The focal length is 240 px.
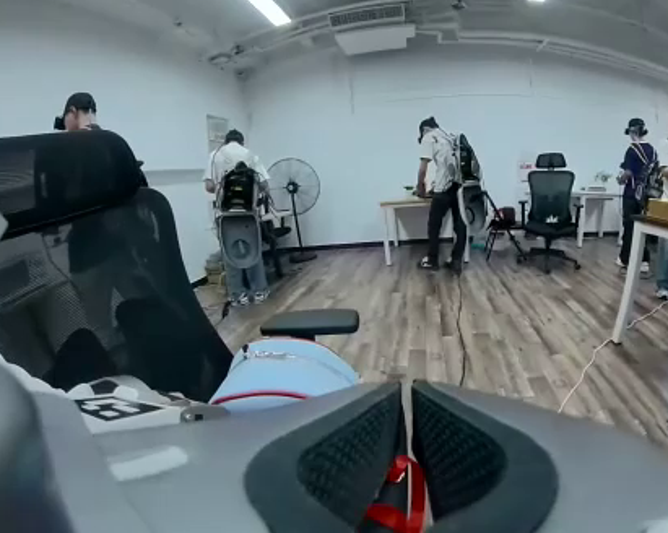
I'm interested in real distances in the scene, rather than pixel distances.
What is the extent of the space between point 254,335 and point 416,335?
3.974 ft

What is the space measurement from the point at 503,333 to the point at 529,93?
3.51m

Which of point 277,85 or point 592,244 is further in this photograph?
point 277,85

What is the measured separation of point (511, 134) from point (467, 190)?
1.86m

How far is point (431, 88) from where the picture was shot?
110.38 inches

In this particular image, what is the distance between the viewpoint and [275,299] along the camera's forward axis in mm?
2484

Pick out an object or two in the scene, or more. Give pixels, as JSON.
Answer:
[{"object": "bag", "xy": [283, 374]}]

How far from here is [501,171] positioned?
2.82 m

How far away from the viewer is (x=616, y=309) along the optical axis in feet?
3.32

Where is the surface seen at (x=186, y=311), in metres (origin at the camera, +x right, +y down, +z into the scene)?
(-0.363, 0.106, 0.588)

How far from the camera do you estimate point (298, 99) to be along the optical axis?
11.478 feet

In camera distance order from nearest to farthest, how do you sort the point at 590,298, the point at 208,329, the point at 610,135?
the point at 208,329 → the point at 590,298 → the point at 610,135

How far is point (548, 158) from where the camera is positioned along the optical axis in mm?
1937

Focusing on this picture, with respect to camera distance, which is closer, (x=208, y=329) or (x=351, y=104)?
(x=208, y=329)

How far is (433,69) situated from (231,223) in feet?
10.78

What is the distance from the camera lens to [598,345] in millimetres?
844

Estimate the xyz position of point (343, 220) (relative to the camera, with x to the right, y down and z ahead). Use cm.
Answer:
(13.9, -73.1, 389.8)

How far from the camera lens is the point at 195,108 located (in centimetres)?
293.0
